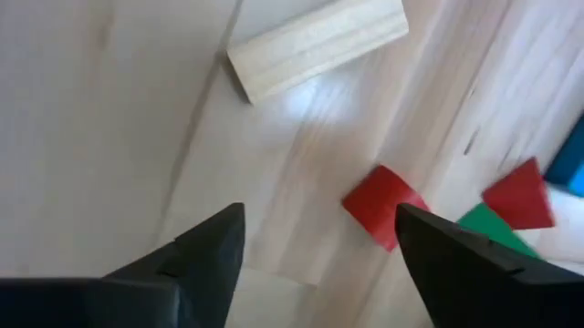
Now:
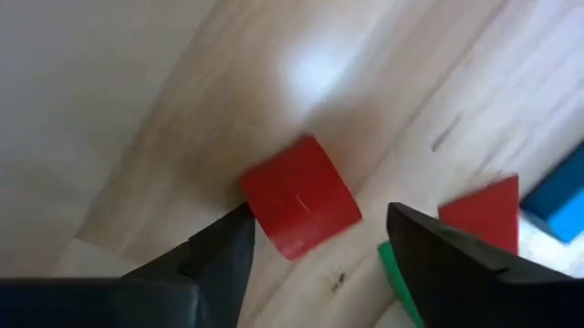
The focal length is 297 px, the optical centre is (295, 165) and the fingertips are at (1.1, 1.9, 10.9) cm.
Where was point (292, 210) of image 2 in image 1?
[381, 215]
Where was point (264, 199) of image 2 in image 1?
[360, 211]
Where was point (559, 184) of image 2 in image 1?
[570, 155]
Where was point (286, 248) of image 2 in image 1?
[385, 242]
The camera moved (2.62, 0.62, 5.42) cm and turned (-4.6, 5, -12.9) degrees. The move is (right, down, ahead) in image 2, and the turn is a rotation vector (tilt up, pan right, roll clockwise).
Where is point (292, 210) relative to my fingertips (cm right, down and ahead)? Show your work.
In image 1: (381, 215)
Lens distortion: small
Corrected for the turn = (381, 215) rotated by (4.6, -5, 12.9) degrees = (343, 205)
Shift in x = 343 - 292 = 51 px
Pixels from centre = 343 - 295 = 48 px
Depth = (focal length * move right - pixels from centre * move ahead) / shift = (297 * 2.62 - 48 * 5.42) / 51 = (778.14 - 260.16) / 51 = 517.98 / 51 = 10.2 cm
Right of the camera = (x - centre x) * depth / focal length = (292 - 295) * 10.2 / 297 = -0.1 cm
Down from the camera = (y - centre y) * depth / focal length = (210 - 165) * 10.2 / 297 = 1.5 cm
Offset = (right, down, depth) - fingertips = (-0.1, 1.5, 10.2) - (1.1, 1.9, 10.9) = (-1.2, -0.4, -0.7) cm
Would the fingertips close on that exact spot? yes
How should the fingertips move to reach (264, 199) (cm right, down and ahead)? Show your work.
In image 1: (360, 211)
Lens distortion: small
Corrected for the turn = (360, 211) rotated by (4.6, -5, 12.9) degrees = (324, 197)
Shift in x = 324 - 264 = 60 px
Pixels from centre = 324 - 295 = 29 px
Depth = (focal length * move right - pixels from centre * move ahead) / shift = (297 * 2.62 - 29 * 5.42) / 60 = (778.14 - 157.18) / 60 = 620.96 / 60 = 10.3 cm
Right of the camera = (x - centre x) * depth / focal length = (264 - 295) * 10.3 / 297 = -1.1 cm
Down from the camera = (y - centre y) * depth / focal length = (199 - 165) * 10.3 / 297 = 1.2 cm
Offset = (right, down, depth) - fingertips = (-1.1, 1.2, 10.3) - (1.1, 1.9, 10.9) = (-2.2, -0.7, -0.6) cm
Would the fingertips close on that exact spot? maybe
